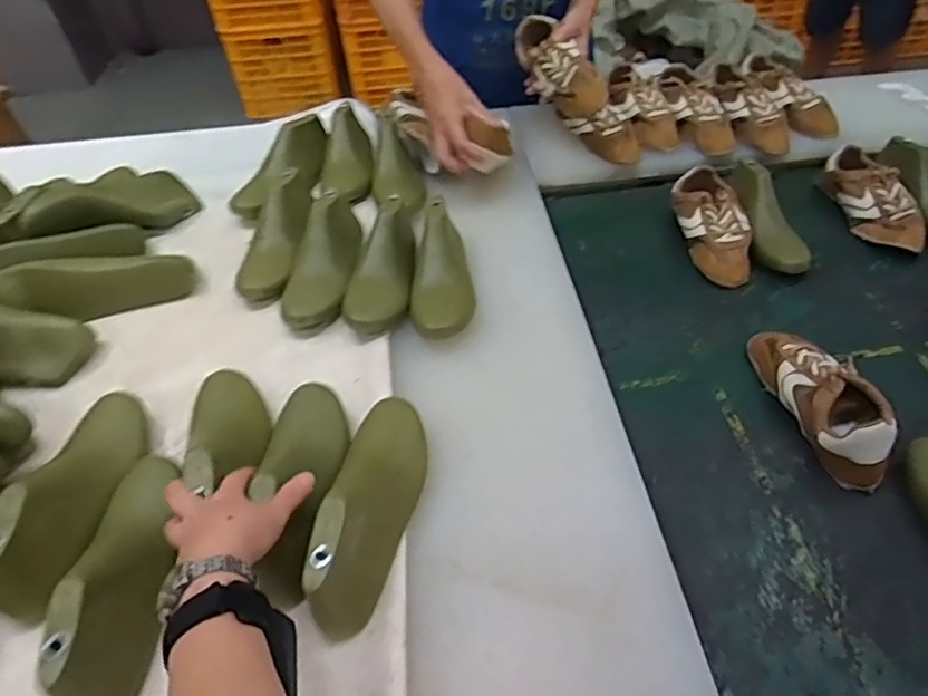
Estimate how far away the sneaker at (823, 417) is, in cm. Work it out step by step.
Edge pixels: (760, 332), (876, 490)
True size parallel to the image plane ≈ 21.8 cm
Apparent size = √((876 − 760)² + (490 − 332)²) = 196 px
Focal length ≈ 640 px
Depth = focal length × true size / apparent size = 640 × 21.8 / 196 = 71.2 cm
